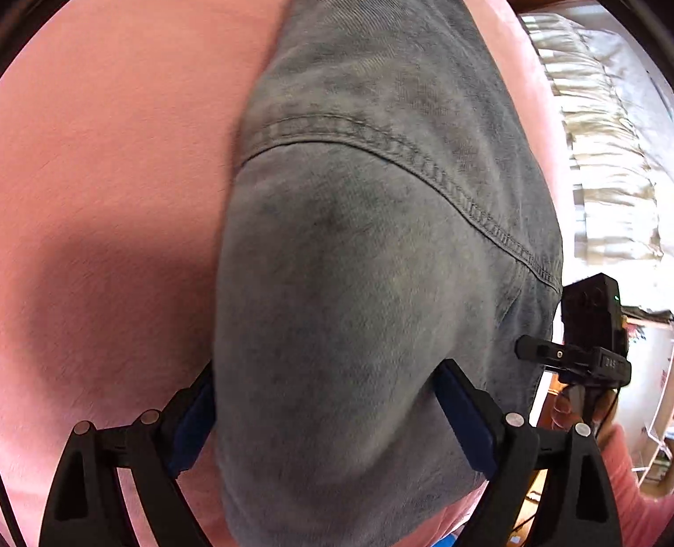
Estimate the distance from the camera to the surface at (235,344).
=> 3.7 inches
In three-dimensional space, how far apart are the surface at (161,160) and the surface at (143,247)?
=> 1.6 inches
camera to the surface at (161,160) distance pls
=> 3.8 inches
